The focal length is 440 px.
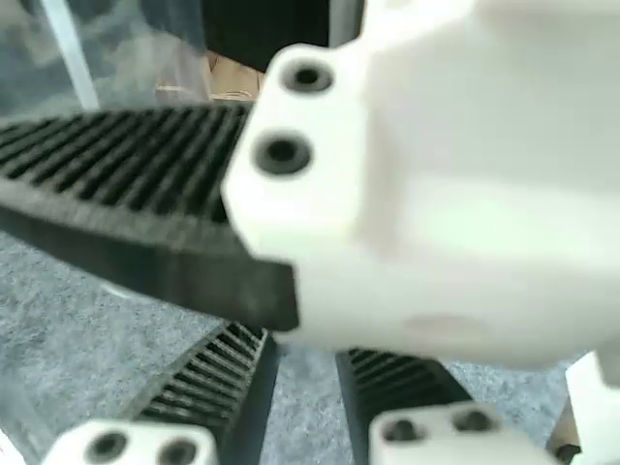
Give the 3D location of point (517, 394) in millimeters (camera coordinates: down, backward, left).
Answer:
(74, -198, -94)

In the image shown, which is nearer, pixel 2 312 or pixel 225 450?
pixel 225 450

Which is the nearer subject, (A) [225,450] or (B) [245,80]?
(A) [225,450]

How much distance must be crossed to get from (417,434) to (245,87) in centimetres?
31.5

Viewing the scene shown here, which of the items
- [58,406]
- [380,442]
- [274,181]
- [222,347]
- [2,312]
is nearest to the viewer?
[274,181]

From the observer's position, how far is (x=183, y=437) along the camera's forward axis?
73mm

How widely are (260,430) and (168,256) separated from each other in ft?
0.230

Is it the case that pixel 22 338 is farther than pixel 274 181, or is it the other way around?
pixel 22 338

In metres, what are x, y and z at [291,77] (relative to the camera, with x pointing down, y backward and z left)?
(-0.019, -0.054, 0.002)

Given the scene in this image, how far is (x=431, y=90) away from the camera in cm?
5.1

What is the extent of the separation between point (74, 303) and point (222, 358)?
15.6 centimetres

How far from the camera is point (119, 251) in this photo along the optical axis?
5.2 cm

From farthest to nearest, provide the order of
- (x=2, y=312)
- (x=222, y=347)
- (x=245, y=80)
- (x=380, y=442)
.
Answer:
(x=245, y=80)
(x=2, y=312)
(x=222, y=347)
(x=380, y=442)

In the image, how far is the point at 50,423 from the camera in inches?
7.21

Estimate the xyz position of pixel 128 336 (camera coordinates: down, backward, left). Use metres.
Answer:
(0.051, -0.210, 0.087)

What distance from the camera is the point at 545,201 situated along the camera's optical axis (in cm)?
5.1

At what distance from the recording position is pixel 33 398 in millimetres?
189

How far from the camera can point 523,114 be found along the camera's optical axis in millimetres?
50

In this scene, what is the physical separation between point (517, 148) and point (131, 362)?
0.197m

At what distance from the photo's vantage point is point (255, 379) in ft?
0.324

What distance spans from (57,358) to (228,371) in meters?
0.146

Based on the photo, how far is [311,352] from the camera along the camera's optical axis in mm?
209
